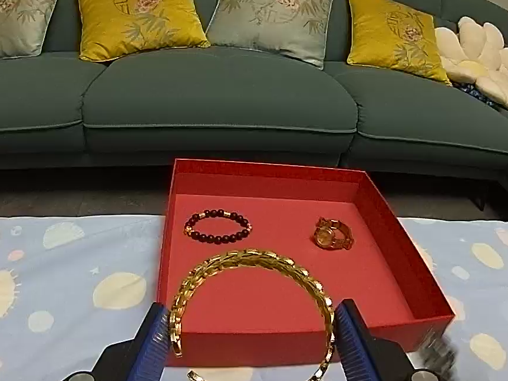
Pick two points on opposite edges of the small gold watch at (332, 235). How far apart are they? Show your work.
Physical size: about 4.8 cm
Endpoints: (314, 228), (353, 243)
Apparent size = sqrt((353 - 314)^2 + (243 - 228)^2) = 42 px
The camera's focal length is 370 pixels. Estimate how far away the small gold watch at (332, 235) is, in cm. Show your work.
Distance from the camera = focal length * physical size / apparent size = 370 * 4.8 / 42 = 42.3 cm
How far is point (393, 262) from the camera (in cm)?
37.5
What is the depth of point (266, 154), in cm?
94.2
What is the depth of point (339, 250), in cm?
39.6
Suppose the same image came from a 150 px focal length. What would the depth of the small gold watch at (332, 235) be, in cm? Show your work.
Distance from the camera = focal length * physical size / apparent size = 150 * 4.8 / 42 = 17.1 cm
